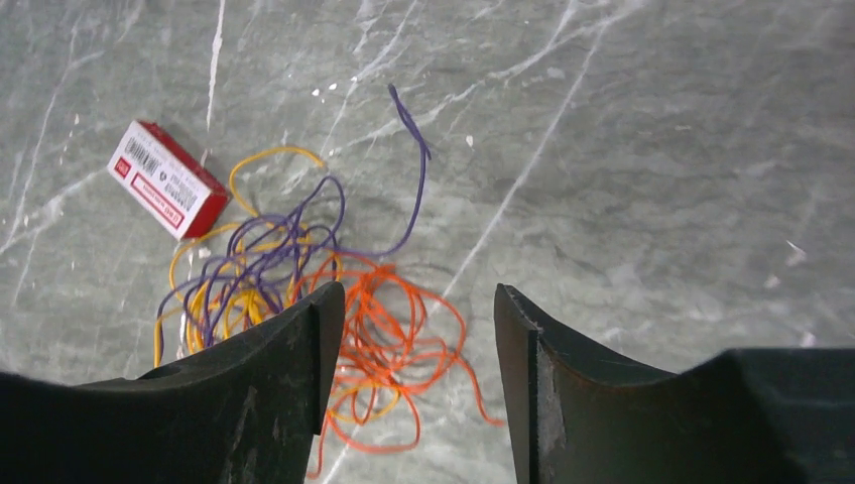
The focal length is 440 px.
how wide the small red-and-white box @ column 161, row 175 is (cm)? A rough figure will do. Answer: 4 cm
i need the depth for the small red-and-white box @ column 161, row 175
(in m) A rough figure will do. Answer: 0.26 m
